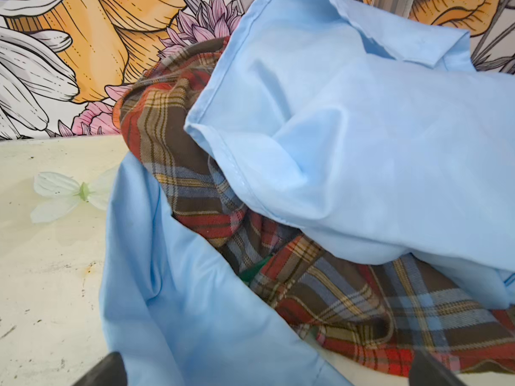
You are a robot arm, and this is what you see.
For a grab at the centre of this view, which way should the robot correct to get the plaid fabric located at <375, 312>, right or left?
1: left 2: right
2: right
Would tapping the plaid fabric located at <375, 312> from the left move it closer to the middle of the image?
1: no 2: yes
1: no
